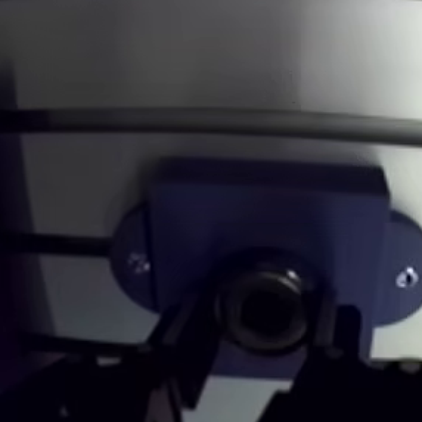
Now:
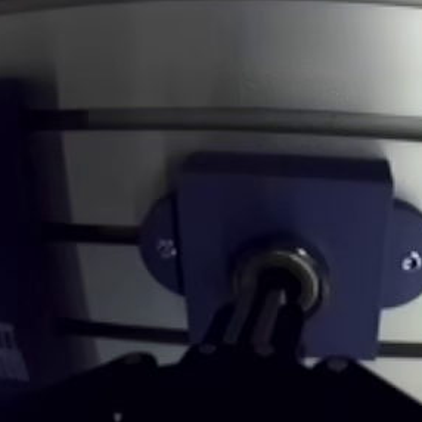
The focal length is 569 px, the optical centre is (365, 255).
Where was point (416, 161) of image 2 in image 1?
[412, 168]
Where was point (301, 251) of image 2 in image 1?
[291, 273]
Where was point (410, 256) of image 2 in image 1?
[406, 271]
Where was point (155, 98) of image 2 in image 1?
[125, 97]
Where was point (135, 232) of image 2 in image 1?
[104, 244]
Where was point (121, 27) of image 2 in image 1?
[88, 18]
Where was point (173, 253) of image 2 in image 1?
[146, 267]
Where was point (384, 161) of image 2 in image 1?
[378, 168]
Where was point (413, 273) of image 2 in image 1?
[409, 289]
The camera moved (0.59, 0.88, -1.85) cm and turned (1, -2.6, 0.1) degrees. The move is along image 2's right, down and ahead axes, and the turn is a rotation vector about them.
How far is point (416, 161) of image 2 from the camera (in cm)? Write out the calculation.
In image 1: (412, 168)
Lens distortion: small
Corrected for the turn = (412, 168) rotated by (-1, 2.6, -0.1) degrees = (438, 178)
Disparity in x = 438 - 416 = 22 px
Pixels from centre = 438 - 365 = 73 px
Depth = (focal length · move right - pixels from centre · move ahead) / disparity = (569 · 0.59 - 73 · (-1.85)) / 22 = (335.71 - (-135.05)) / 22 = 470.76 / 22 = 21.4 cm
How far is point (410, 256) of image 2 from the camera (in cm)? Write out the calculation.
In image 1: (406, 271)
Lens distortion: small
Corrected for the turn = (406, 271) rotated by (-1, 2.6, -0.1) degrees = (432, 281)
Disparity in y = 281 - 256 = 25 px
Pixels from centre = 281 - 255 = 26 px
Depth = (focal length · move down - pixels from centre · move ahead) / disparity = (569 · 0.88 - 26 · (-1.85)) / 25 = (500.72 - (-48.1)) / 25 = 548.82 / 25 = 22.0 cm
